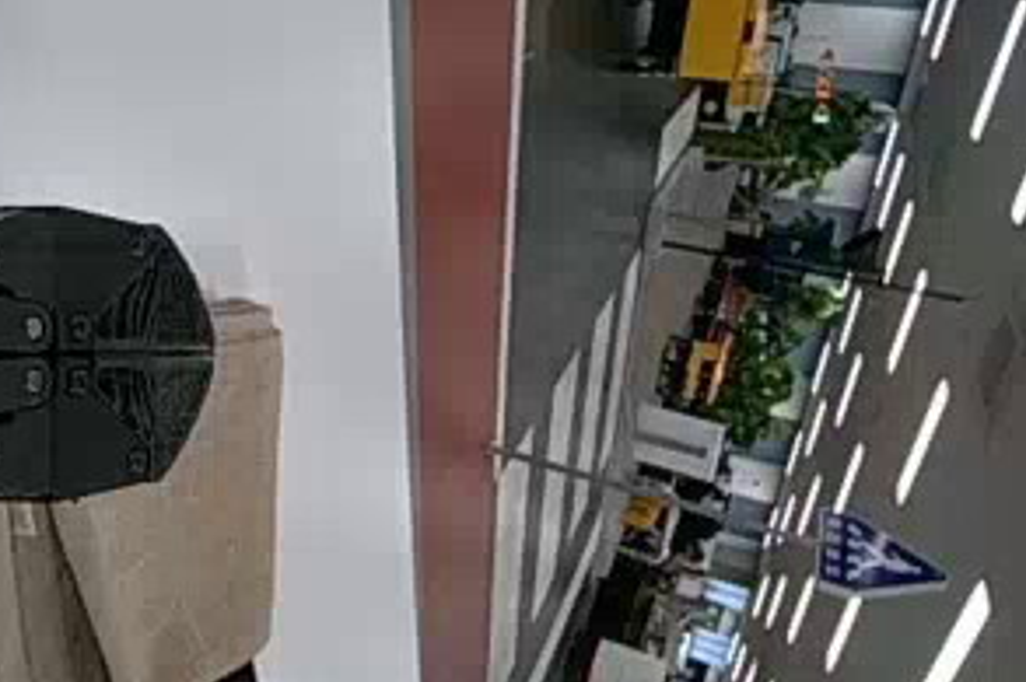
Input: How long is the blue sign at (870, 568) at its longest point? Roughly is fine.
Output: Roughly 0.5 meters
